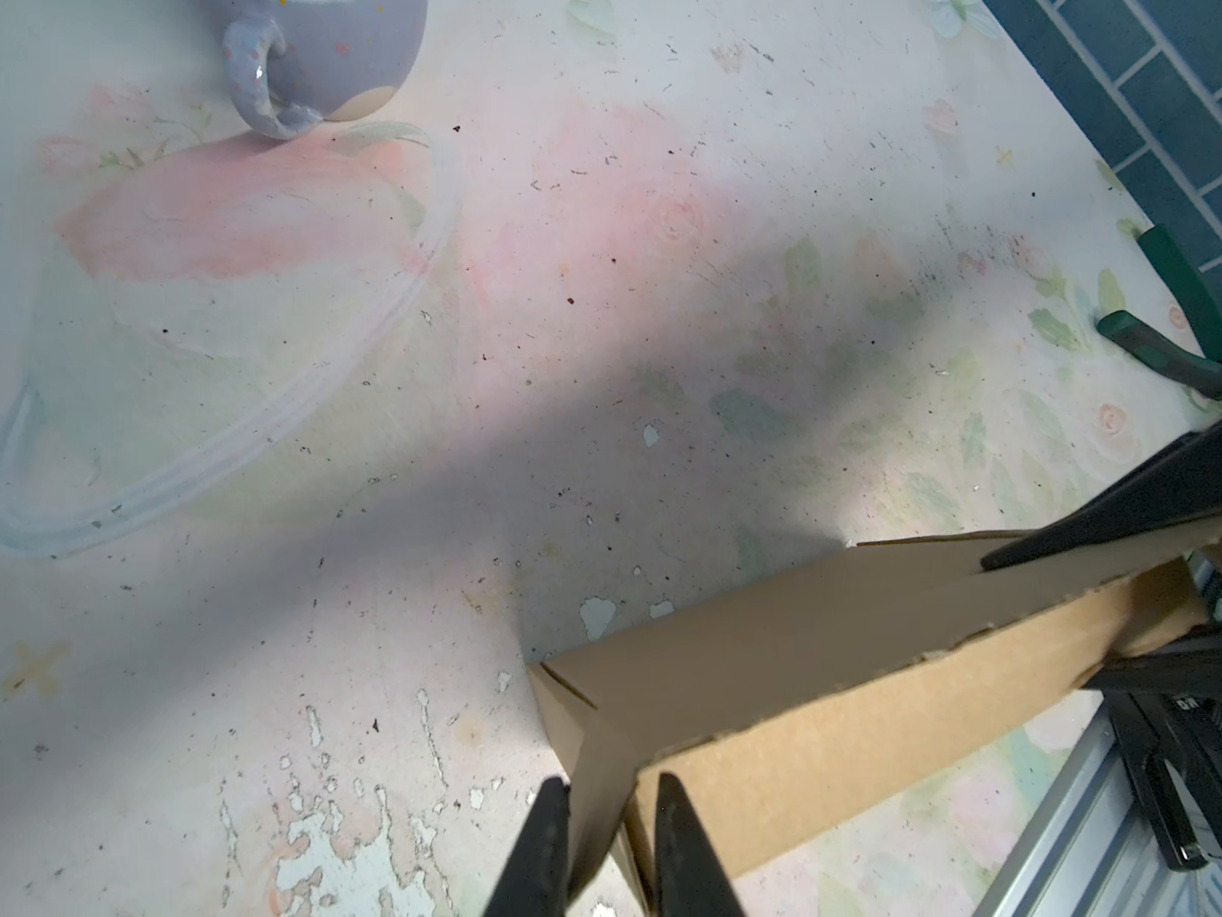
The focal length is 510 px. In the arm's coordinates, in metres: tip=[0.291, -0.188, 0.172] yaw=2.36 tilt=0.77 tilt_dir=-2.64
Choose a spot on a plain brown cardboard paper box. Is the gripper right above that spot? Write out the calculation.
Plain brown cardboard paper box: at (874, 695)
Spot straight below the gripper: (602, 799)
Error right in the image ≈ 0.071 m
Error up in the image ≈ 0.015 m
Image right, in the arm's axes = (cos(yaw), sin(yaw)) = (cos(2.36), sin(2.36)) = (-0.710, 0.704)
Image up, in the arm's axes = (-sin(yaw), cos(yaw)) = (-0.704, -0.710)
Move = error right × image right + error up × image up = 0.071 × (-0.710, 0.704) + 0.015 × (-0.704, -0.710) = (-0.061, 0.039) m
New position = tip + move = (0.291, -0.188) + (-0.061, 0.039) = (0.230, -0.149) m
Distance to move = √((-0.061)² + 0.039²) = 0.072 m
Lined up (within 0.02 m)? 0.072 ≥ 0.02, so no
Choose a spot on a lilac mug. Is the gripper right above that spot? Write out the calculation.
Lilac mug: at (318, 59)
Spot straight below the gripper: (602, 799)
Error right in the image ≈ -0.106 m
Error up in the image ≈ 0.273 m
Image right, in the arm's axes = (cos(yaw), sin(yaw)) = (cos(2.36), sin(2.36)) = (-0.710, 0.704)
Image up, in the arm's axes = (-sin(yaw), cos(yaw)) = (-0.704, -0.710)
Move = error right × image right + error up × image up = -0.106 × (-0.710, 0.704) + 0.273 × (-0.704, -0.710) = (-0.117, -0.268) m
New position = tip + move = (0.291, -0.188) + (-0.117, -0.268) = (0.174, -0.456) m
Distance to move = √((-0.117)² + (-0.268)²) = 0.292 m
Lined up (within 0.02 m)? 0.292 ≥ 0.02, so no
